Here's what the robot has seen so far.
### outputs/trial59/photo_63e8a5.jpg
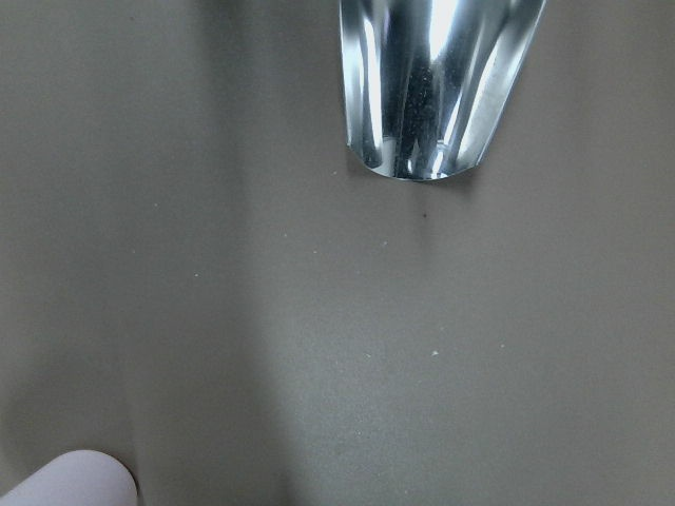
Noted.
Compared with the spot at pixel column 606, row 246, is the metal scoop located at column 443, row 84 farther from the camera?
no

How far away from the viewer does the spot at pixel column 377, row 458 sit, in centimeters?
29.2

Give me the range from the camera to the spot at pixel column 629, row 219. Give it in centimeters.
27.9

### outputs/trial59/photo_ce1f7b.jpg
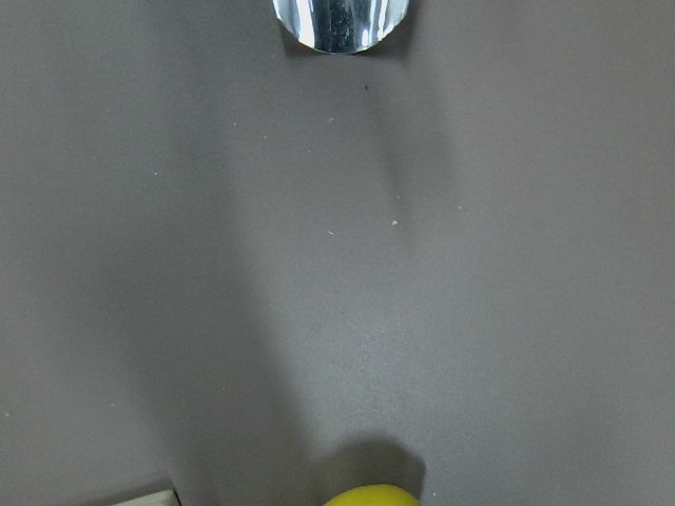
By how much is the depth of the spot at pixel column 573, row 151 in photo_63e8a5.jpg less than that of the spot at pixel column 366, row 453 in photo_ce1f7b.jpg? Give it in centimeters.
4.3

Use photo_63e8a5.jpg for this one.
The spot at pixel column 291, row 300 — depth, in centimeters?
27.9

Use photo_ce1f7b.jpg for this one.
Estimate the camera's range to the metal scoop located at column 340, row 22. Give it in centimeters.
26.5

